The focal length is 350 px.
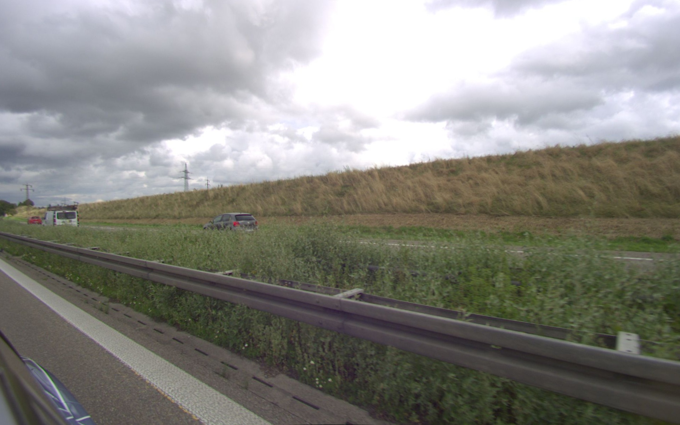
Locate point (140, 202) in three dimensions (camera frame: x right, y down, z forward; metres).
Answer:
(-38.52, -1.73, 69.94)

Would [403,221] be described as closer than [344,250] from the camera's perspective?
No

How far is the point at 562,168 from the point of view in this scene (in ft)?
72.0

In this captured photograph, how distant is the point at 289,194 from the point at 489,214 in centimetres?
2186

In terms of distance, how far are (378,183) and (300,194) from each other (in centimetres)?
916

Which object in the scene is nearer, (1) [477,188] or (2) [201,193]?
(1) [477,188]

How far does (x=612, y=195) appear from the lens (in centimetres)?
1827

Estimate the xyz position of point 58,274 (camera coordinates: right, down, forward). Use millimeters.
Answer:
(-7204, 1611, 9222)

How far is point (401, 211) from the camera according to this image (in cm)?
2539

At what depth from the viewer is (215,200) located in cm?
4790

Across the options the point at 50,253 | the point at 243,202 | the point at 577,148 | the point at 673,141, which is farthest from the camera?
the point at 243,202

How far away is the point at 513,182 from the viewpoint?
22.4 metres

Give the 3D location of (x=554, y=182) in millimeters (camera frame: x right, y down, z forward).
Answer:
(12940, -1615, 20765)

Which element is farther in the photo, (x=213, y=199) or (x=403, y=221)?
(x=213, y=199)

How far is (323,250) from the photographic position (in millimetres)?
5150

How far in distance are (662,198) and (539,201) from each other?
5.11 meters

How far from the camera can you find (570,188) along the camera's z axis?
2003 cm

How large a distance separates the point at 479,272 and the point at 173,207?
57838 millimetres

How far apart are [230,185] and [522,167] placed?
4012 centimetres

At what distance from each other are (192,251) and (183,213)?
44793 mm

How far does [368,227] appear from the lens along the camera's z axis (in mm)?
25311

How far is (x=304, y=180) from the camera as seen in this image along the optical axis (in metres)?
38.8

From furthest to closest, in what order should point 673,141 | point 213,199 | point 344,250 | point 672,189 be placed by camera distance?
point 213,199, point 673,141, point 672,189, point 344,250
